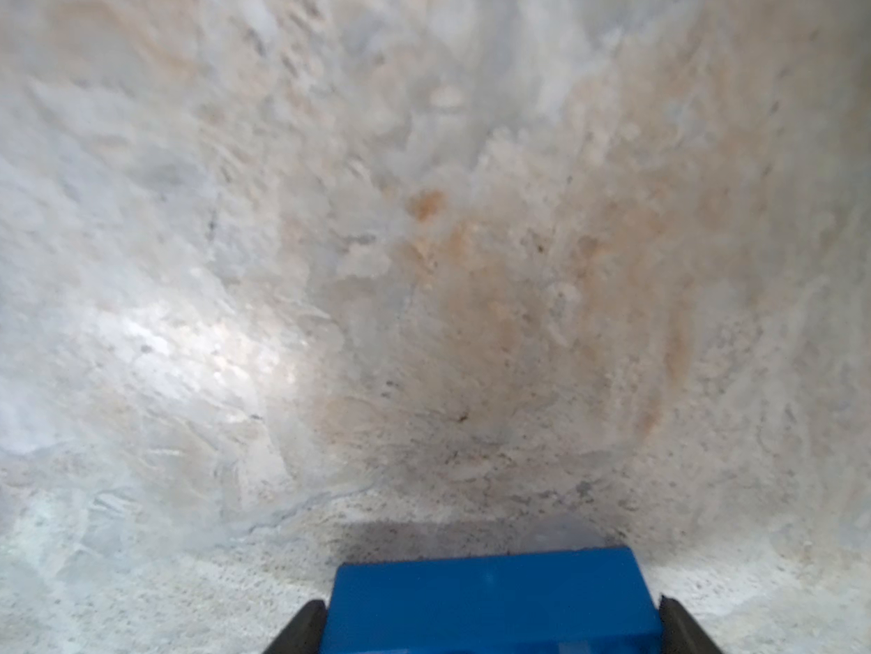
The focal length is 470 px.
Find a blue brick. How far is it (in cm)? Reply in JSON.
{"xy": [478, 651], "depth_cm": 8.3}
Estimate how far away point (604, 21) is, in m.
0.063
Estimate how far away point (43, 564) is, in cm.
9.4
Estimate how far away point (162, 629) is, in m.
0.104
